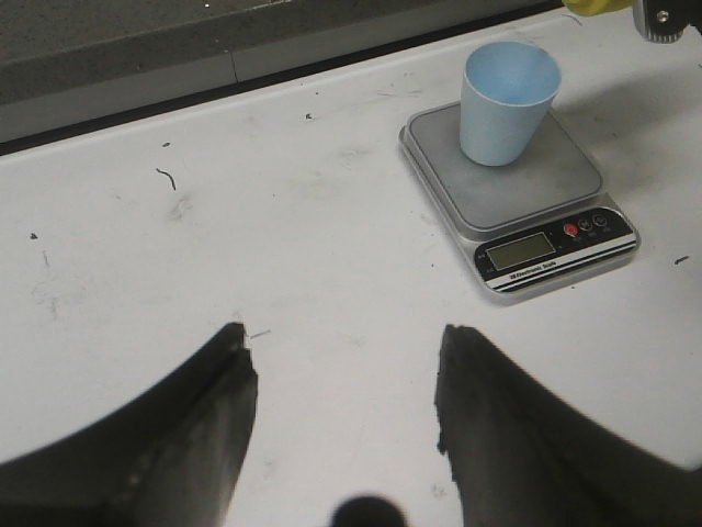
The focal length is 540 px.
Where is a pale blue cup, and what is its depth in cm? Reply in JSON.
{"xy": [510, 77], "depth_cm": 45.8}
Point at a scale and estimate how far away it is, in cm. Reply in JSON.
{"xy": [534, 225], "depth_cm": 45.7}
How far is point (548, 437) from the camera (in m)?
0.077
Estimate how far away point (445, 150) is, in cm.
48.7
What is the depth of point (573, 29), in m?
0.647
